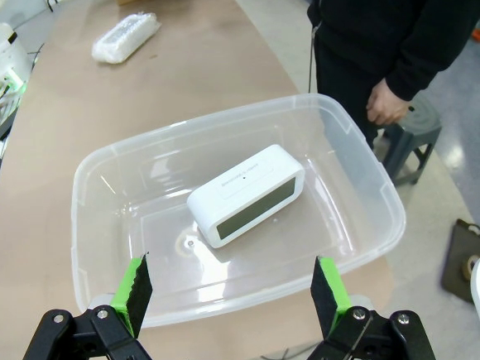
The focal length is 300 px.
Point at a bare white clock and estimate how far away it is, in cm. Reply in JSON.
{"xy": [246, 194], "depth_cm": 31.9}
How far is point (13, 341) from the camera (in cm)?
31.6
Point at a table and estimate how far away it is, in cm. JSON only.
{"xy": [74, 98], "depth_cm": 57.7}
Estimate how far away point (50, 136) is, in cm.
52.5
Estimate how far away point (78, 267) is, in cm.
26.7
